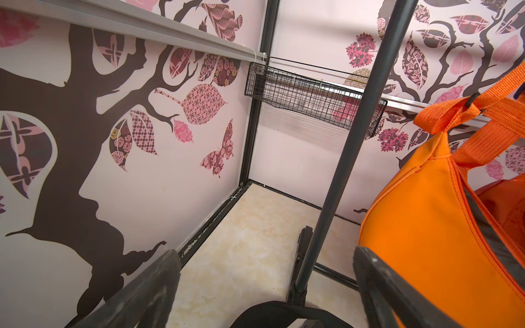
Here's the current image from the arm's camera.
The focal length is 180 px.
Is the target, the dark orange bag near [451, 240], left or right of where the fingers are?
Right
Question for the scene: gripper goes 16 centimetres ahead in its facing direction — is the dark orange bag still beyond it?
No
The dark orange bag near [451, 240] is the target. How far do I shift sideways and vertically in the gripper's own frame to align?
23.7 centimetres right / 10.6 centimetres down
